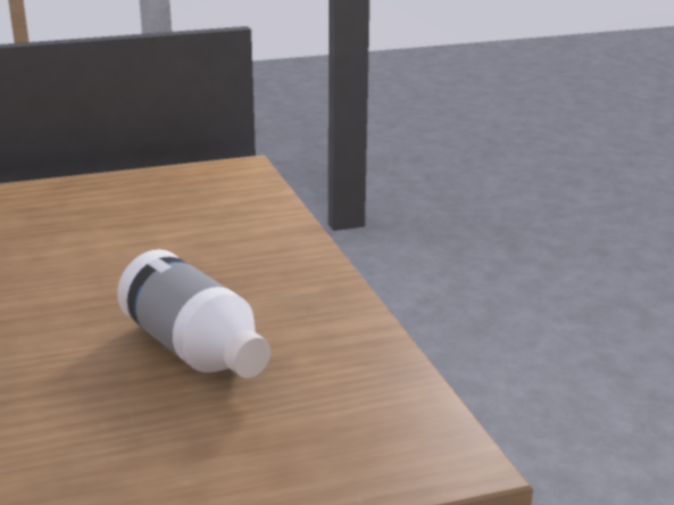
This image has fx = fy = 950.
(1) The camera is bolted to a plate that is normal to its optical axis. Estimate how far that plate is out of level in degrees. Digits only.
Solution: 65
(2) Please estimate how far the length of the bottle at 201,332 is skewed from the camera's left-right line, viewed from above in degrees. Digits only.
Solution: 50
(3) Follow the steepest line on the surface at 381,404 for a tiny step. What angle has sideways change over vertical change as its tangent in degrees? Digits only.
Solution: 90
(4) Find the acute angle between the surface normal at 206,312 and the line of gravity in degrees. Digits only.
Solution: 41
